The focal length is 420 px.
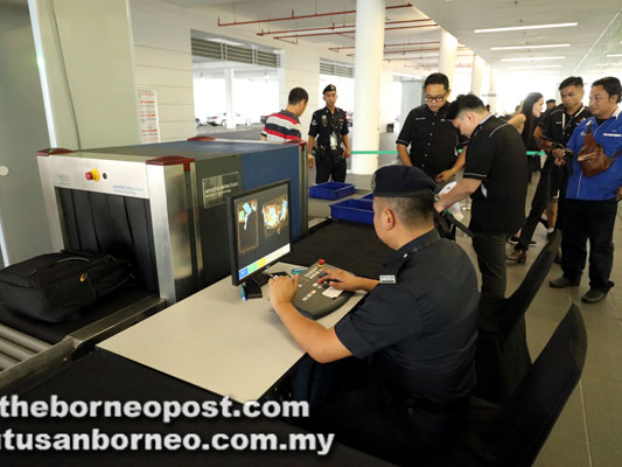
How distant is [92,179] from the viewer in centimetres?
157

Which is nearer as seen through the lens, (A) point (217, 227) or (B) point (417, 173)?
(B) point (417, 173)

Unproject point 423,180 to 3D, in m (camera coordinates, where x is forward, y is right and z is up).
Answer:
(1.20, 0.32, 0.15)

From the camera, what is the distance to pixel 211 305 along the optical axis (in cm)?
147

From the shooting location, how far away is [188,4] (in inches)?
316

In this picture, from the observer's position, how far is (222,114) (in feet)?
83.1

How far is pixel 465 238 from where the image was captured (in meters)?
4.54

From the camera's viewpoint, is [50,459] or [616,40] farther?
[616,40]

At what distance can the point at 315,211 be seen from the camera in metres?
2.74

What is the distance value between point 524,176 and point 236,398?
6.94 ft

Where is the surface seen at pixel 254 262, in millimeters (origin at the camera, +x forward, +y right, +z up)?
(1540, -209, -106)

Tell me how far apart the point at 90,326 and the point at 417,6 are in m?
7.01

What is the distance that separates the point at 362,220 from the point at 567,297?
1.84 m

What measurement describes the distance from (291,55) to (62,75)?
443 inches

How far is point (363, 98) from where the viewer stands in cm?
750

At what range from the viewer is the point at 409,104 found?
19622mm

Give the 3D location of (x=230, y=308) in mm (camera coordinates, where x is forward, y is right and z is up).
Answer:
(1454, -283, -264)

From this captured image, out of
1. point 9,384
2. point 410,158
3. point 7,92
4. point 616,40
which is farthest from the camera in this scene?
point 616,40

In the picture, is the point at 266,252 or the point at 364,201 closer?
the point at 266,252

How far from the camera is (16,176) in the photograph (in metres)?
2.26

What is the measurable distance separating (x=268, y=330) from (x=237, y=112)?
26443mm

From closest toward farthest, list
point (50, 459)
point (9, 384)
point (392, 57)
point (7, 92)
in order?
point (50, 459) → point (9, 384) → point (7, 92) → point (392, 57)

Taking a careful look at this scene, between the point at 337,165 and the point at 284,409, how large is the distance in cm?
399
